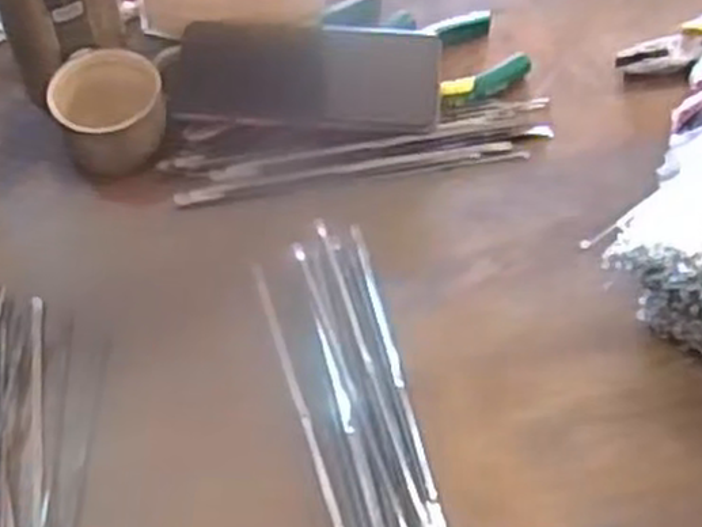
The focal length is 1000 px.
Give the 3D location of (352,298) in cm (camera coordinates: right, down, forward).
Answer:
(-0.2, 1.7, 51.5)

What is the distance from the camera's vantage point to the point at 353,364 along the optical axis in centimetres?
49.6

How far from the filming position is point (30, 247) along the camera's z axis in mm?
540

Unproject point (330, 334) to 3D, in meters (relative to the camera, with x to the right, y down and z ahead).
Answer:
(-0.012, 0.035, 0.507)

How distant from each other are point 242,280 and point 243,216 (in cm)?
4.2

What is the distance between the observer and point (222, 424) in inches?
19.28

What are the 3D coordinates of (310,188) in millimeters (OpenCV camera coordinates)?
(-25, -43, 561)

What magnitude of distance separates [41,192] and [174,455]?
0.184m

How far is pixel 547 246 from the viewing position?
541 millimetres

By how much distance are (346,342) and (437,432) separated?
0.062 metres

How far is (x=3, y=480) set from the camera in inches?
18.24

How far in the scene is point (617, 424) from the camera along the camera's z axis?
489 millimetres

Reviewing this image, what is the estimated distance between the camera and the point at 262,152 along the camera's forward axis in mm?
578

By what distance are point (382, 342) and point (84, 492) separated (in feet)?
0.523

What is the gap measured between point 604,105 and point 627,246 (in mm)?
134

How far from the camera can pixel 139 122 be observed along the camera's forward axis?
0.550m

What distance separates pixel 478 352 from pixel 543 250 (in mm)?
73

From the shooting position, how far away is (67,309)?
1.707ft
